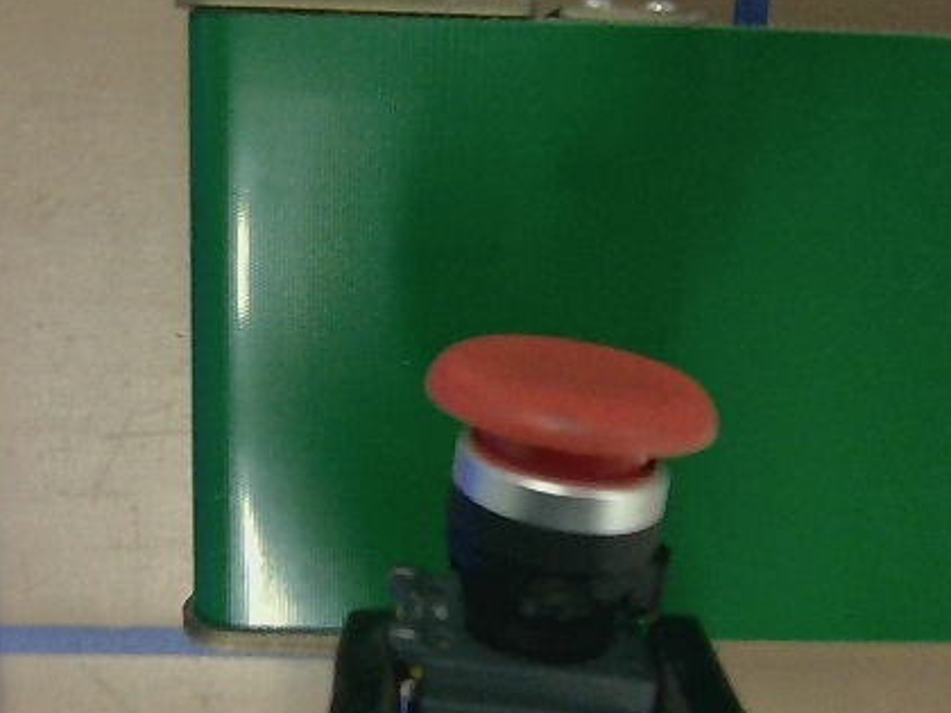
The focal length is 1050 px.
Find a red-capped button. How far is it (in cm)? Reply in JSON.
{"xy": [537, 394], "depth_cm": 13.7}
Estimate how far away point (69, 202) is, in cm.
31.4
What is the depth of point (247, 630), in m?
0.264
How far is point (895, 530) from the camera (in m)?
0.265
